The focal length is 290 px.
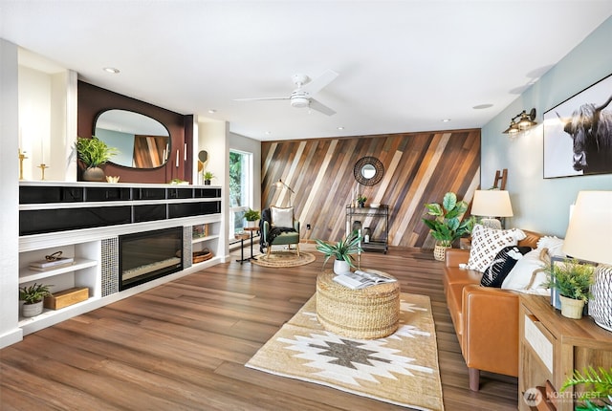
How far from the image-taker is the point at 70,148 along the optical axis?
3.15 m

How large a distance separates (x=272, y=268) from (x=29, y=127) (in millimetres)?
3441

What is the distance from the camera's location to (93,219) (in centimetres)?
310

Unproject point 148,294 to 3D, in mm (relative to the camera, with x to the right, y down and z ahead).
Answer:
(-1925, 1094, 3545)

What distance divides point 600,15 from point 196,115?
4.79 meters

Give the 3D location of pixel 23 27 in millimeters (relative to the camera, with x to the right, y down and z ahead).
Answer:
(-2174, -1372, 2229)

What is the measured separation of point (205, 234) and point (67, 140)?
241 centimetres

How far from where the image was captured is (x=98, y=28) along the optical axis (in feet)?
7.36

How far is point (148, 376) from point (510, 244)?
3.20m

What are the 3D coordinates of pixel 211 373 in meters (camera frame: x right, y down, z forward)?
(-0.66, 1.17, 2.02)

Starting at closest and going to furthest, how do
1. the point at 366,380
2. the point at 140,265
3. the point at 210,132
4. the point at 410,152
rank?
the point at 366,380 < the point at 140,265 < the point at 210,132 < the point at 410,152

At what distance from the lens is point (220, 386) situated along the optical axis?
1.89 metres

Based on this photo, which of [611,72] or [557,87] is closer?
[611,72]

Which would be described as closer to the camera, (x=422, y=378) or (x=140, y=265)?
(x=422, y=378)

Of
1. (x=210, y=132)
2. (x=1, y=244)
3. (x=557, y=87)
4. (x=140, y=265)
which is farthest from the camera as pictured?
(x=210, y=132)

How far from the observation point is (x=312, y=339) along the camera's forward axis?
8.04 feet

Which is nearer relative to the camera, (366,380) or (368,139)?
(366,380)

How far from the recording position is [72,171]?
317cm

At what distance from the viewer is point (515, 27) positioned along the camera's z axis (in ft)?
7.13

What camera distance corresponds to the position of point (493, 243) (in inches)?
111

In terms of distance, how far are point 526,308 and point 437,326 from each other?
50.2 inches

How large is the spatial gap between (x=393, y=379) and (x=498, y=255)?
1.34 m

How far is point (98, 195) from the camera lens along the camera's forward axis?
10.3 feet
